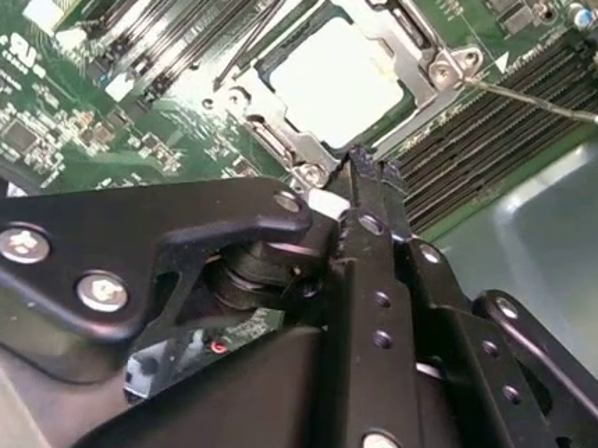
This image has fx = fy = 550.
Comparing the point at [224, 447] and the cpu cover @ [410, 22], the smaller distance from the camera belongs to the point at [224, 447].
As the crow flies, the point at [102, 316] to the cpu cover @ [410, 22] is 17.8 cm.
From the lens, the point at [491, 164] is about 23.9 cm away.
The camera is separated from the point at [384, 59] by 21.2 cm.
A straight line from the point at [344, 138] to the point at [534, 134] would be 8.2 cm long.
